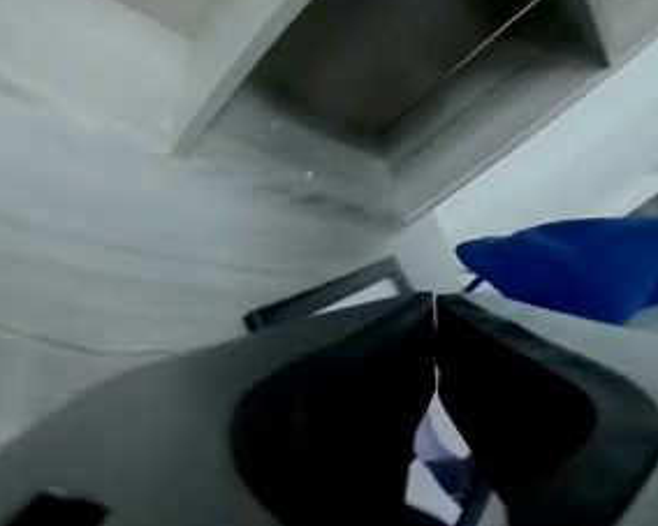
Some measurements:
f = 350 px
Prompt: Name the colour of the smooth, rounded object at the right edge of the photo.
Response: Deep blue

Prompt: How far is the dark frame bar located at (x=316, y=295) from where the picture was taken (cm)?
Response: 24.8

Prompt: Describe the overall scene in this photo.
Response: A gripper with two dark, rounded fingers reaches in from the bottom of a tilted, slightly blurry view. Beyond it are a pale, streaky surface, an open box-like recess at the top and a small dark-edged frame near the middle. A smooth, rounded object that looks like fabric sits on the right.

